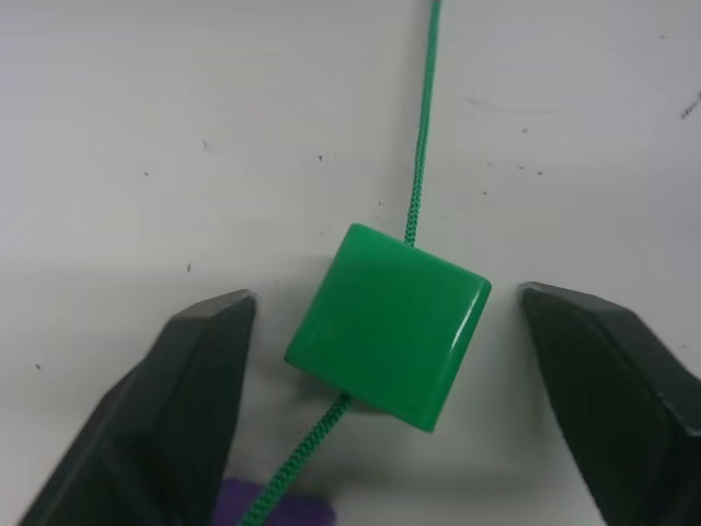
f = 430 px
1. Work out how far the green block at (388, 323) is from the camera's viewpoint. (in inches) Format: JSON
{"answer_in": 3.1}
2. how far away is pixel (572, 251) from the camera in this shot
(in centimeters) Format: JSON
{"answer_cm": 10.2}
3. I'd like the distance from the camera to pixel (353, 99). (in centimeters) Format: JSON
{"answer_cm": 11.3}
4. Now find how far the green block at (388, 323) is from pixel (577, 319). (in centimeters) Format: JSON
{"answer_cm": 3.4}
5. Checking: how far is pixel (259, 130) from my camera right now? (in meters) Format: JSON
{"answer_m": 0.114}
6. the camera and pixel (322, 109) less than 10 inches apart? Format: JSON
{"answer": true}
